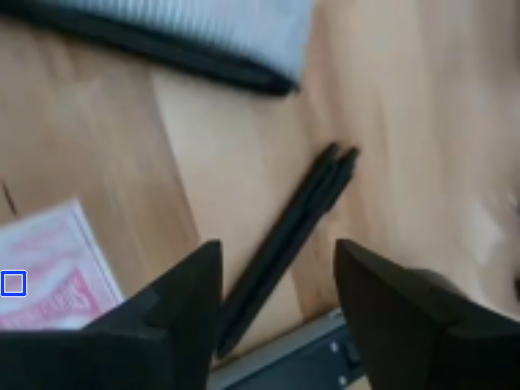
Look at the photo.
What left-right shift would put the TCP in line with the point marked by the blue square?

Left 10.5 centimeters

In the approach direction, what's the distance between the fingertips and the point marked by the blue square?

2.4 centimeters

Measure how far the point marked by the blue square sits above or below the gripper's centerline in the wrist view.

Down 2.7 centimeters

